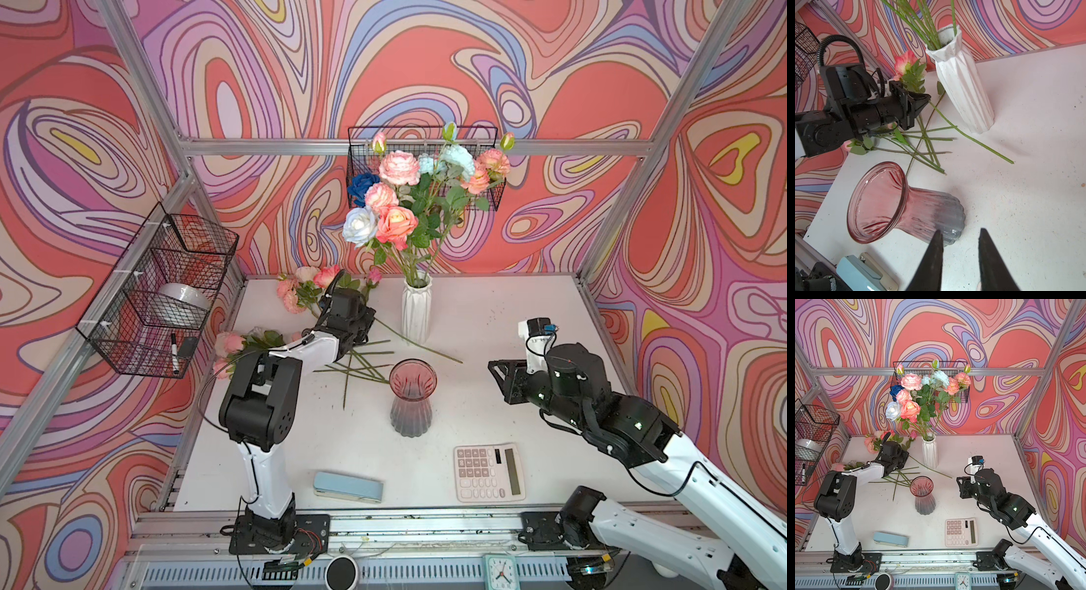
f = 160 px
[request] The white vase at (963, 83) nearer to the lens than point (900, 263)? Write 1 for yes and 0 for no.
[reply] 1
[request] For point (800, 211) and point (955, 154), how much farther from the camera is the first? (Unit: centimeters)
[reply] 21.3 centimetres.
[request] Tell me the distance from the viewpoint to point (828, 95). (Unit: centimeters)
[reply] 27.8 centimetres.
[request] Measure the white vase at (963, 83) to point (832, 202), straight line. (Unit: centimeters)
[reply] 61.4 centimetres.
